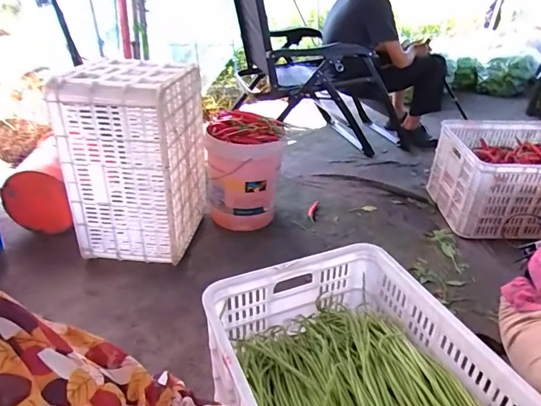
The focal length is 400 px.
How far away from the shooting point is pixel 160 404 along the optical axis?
0.959ft

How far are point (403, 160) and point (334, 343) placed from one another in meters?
1.595

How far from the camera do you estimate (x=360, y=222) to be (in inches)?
65.29

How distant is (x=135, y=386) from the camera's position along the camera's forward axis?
28.0 cm

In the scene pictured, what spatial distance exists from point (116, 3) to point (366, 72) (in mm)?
1397

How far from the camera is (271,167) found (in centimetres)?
140.9

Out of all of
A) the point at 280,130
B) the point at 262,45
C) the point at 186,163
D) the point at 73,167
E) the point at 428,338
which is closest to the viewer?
the point at 428,338

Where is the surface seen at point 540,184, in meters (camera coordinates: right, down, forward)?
(0.950, -0.065, 1.417)

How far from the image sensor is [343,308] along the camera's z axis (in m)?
0.932

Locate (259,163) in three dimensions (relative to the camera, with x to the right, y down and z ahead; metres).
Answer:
(-0.039, -0.137, 1.385)

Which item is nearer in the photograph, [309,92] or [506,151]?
[506,151]

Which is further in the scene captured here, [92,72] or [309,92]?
[309,92]

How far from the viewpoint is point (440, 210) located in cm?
165.7

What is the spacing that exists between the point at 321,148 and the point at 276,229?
0.862 meters

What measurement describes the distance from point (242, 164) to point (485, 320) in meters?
0.919

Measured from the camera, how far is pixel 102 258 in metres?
1.291

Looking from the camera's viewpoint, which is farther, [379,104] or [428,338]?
[379,104]

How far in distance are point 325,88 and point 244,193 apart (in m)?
0.796

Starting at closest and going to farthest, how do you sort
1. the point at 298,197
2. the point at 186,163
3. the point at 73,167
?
the point at 73,167 < the point at 186,163 < the point at 298,197

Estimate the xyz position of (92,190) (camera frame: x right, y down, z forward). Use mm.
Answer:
(-517, -37, 1170)

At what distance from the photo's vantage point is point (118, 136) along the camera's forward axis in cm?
107.6

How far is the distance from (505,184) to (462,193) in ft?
0.473

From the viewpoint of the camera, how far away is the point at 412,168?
6.779 ft
